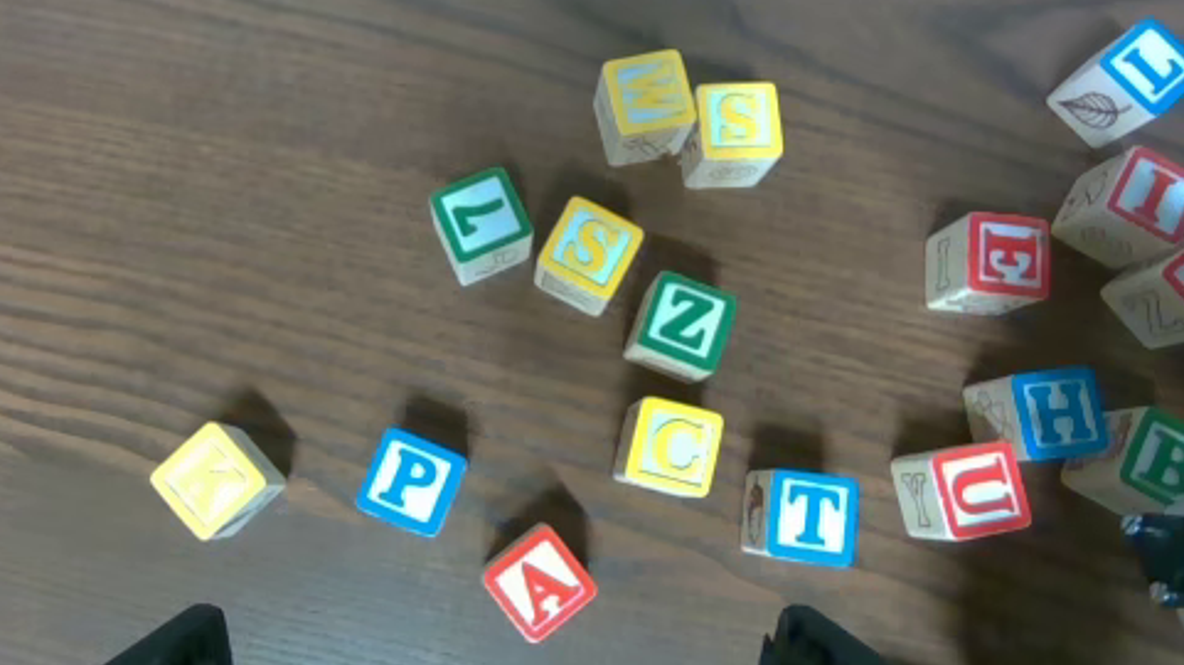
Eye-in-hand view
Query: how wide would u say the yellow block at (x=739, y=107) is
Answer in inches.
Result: The yellow block at (x=739, y=107): about 1.2 inches.
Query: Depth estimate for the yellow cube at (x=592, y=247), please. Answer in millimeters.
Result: I'd estimate 291 millimeters.
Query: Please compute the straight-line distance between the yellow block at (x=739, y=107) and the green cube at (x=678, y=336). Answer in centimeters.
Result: Around 9.1 centimeters, point to point.
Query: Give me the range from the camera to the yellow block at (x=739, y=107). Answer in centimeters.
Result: Estimated at 29.9 centimeters.
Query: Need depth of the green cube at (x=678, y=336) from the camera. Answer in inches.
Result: 11.2 inches from the camera.
